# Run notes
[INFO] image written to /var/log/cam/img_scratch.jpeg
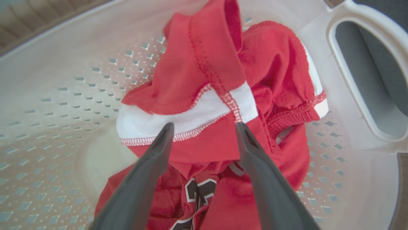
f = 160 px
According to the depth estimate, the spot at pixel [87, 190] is 18 cm from the camera.
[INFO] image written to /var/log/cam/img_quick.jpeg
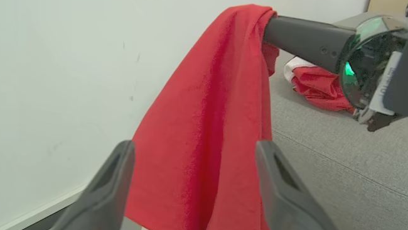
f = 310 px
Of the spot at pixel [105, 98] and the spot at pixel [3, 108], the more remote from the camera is the spot at pixel [105, 98].
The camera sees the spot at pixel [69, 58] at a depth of 59 cm.
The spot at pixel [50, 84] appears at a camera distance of 58 cm.
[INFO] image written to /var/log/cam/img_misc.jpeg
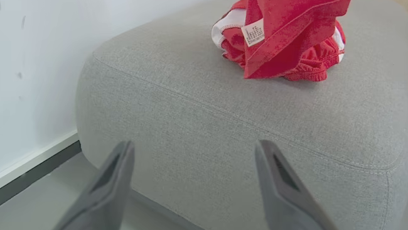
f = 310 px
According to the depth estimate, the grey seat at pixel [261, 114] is 41 cm from the camera.
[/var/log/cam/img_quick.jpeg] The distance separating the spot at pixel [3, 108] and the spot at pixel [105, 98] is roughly 20 cm.
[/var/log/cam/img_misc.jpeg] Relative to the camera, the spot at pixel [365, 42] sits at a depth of 62 cm.
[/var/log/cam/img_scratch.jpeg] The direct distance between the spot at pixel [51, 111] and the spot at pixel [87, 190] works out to 11 cm.
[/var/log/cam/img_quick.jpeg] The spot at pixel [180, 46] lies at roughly 77 cm from the camera.
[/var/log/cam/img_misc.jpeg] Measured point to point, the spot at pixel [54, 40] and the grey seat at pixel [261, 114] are 43 cm apart.
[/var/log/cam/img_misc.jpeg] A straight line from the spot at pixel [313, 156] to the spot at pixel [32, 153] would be 56 cm long.
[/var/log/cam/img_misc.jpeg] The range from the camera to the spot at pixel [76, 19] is 62 cm.
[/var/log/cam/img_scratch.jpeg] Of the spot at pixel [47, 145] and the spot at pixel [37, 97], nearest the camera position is the spot at pixel [37, 97].
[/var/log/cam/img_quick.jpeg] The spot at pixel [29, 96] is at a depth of 56 cm.
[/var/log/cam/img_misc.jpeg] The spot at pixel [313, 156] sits 38 cm from the camera.
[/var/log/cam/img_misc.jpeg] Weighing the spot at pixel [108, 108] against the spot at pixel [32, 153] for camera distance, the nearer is the spot at pixel [108, 108].
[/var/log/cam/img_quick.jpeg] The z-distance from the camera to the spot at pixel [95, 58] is 62 cm.
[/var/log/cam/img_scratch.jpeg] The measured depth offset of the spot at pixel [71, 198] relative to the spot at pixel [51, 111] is 4 cm.
